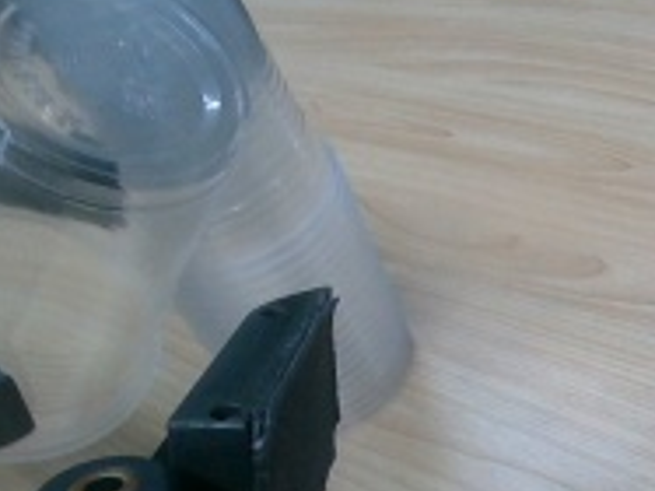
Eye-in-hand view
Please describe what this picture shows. The picture shows clear plastic cups, some apparently stacked, above a light wood-grain surface, with black gripper parts in the foreground.
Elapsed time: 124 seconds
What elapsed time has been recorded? 124 seconds
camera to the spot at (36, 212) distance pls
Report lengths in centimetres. 12.9
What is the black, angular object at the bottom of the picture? It appears to be a finger of the robot's gripper.
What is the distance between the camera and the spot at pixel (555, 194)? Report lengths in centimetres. 34.0
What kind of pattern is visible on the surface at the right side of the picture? A wood-grain pattern
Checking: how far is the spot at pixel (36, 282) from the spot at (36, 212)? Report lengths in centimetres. 2.0
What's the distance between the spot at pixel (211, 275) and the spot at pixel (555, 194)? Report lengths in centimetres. 17.6
